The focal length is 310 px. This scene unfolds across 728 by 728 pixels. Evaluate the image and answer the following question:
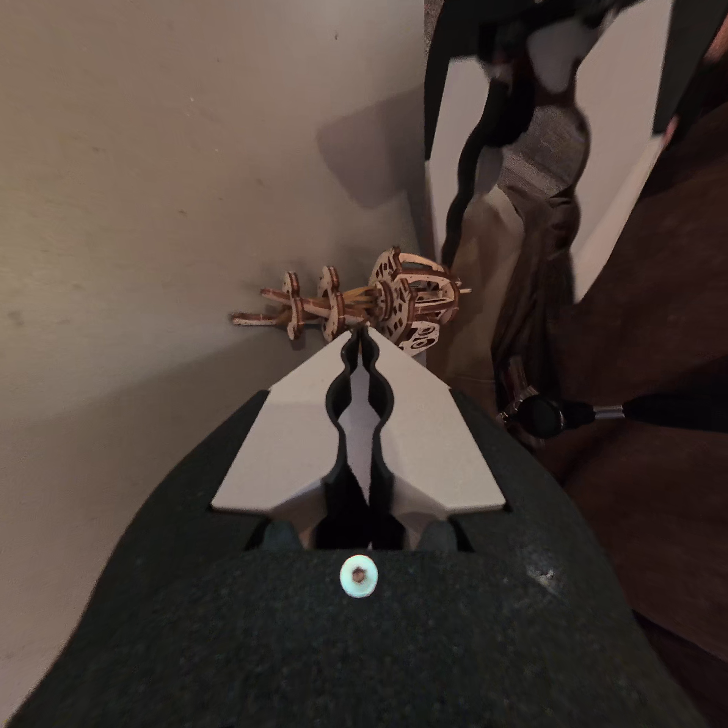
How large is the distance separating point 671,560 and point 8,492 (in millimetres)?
337

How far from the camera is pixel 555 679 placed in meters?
0.040

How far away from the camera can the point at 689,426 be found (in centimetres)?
18.4

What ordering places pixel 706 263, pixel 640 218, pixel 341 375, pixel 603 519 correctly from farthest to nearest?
pixel 603 519 → pixel 640 218 → pixel 706 263 → pixel 341 375

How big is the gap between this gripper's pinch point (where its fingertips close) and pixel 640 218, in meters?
0.209

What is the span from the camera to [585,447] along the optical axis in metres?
0.238

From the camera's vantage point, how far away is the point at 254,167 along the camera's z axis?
0.491ft

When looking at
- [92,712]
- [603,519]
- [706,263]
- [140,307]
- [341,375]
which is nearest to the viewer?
[92,712]

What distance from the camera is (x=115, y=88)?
0.122m

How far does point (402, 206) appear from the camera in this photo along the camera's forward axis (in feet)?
0.650

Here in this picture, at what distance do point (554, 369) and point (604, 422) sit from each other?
0.187 feet

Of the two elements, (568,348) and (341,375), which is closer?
(341,375)

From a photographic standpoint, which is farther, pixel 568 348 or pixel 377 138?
pixel 568 348

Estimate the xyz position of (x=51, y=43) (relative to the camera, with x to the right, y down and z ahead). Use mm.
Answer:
(-115, -118, 112)

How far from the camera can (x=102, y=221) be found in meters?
0.118

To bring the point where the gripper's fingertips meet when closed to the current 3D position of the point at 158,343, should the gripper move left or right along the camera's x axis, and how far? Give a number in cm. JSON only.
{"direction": "left", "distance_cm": 8.5}

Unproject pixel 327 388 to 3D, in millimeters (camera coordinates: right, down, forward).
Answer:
(-12, 8, 97)

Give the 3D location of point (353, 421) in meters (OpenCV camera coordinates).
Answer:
(-0.006, 0.032, 0.172)

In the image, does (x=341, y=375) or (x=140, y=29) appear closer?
(x=341, y=375)

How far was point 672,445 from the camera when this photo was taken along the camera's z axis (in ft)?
0.633

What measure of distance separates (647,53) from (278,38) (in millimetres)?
164

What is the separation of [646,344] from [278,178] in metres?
0.246

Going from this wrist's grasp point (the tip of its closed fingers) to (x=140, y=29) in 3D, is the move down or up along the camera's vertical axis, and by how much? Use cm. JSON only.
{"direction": "up", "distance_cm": 12.5}

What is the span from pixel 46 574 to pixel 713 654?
0.344 m

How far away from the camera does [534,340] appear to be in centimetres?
30.2

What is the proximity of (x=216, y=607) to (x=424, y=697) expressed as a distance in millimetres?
31

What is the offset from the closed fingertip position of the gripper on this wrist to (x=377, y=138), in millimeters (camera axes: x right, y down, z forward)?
(8, -126, 37)
